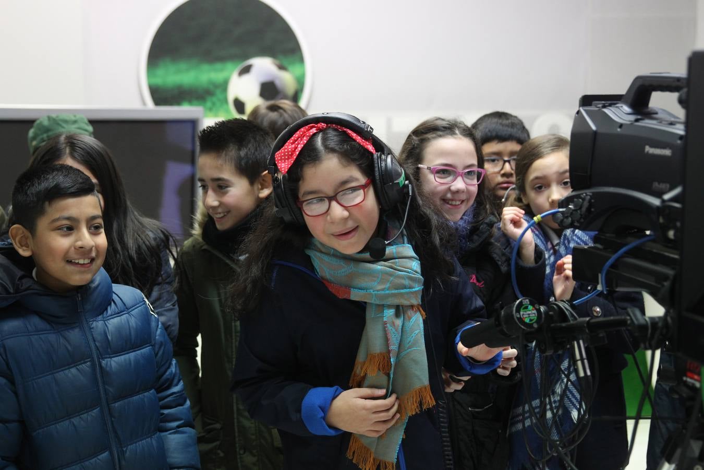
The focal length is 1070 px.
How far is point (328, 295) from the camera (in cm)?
170.6
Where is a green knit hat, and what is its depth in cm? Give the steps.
Position in the image: (56, 128)
Edge pixels: (26, 137), (87, 120)
Apparent size = sqrt((87 - 26)**2 + (137 - 120)**2) = 63 px
Actual size ~ 15.0 cm
Depth = focal length * actual size / apparent size = 1070 * 15.0 / 63 = 254.8 cm
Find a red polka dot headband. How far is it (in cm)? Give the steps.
Position in the image: (303, 138)
Edge pixels: (276, 152), (369, 138)
Apparent size = sqrt((369 - 276)**2 + (152 - 138)**2) = 94 px
Actual size ~ 14.9 cm
Depth = focal length * actual size / apparent size = 1070 * 14.9 / 94 = 169.6 cm
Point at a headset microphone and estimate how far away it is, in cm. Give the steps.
Position in the image: (380, 242)
Edge pixels: (372, 258), (412, 186)
Apparent size = sqrt((412 - 372)**2 + (258 - 186)**2) = 82 px
Actual size ~ 12.9 cm
Depth = focal length * actual size / apparent size = 1070 * 12.9 / 82 = 168.3 cm
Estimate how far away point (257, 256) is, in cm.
173.5
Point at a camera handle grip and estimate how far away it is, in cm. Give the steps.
Position in the image: (650, 86)
Edge pixels: (621, 101), (685, 74)
Apparent size = sqrt((685 - 621)**2 + (101 - 74)**2) = 69 px
Actual size ~ 9.1 cm
Depth = focal length * actual size / apparent size = 1070 * 9.1 / 69 = 141.1 cm
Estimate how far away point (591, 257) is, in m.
1.428
